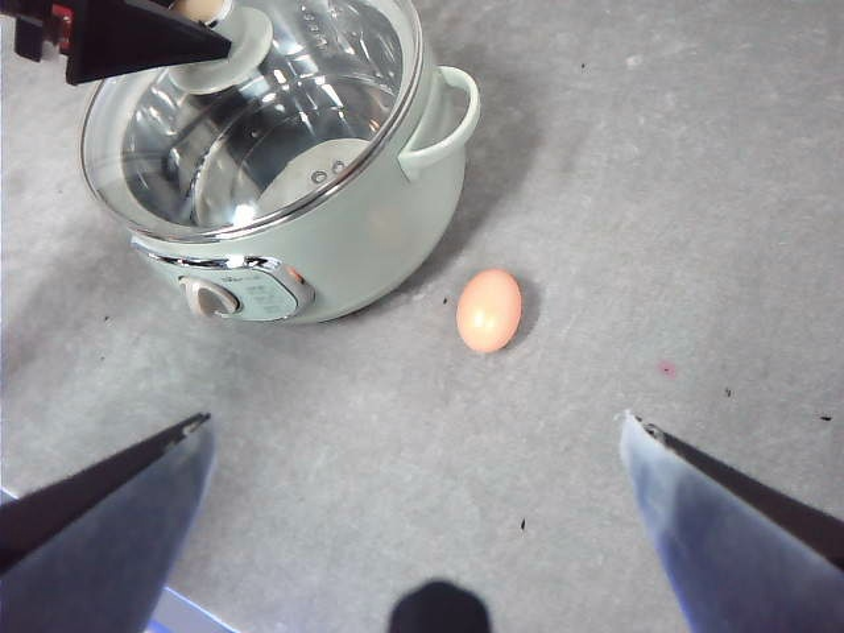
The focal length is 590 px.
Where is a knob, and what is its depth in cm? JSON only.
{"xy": [209, 300], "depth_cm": 39.0}
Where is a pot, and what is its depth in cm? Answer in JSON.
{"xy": [282, 177], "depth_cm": 51.4}
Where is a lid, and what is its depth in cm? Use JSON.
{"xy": [209, 150], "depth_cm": 48.5}
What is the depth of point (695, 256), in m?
0.401
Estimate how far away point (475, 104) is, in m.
0.349
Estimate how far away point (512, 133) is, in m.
0.484
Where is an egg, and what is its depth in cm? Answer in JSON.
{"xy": [491, 300], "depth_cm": 38.8}
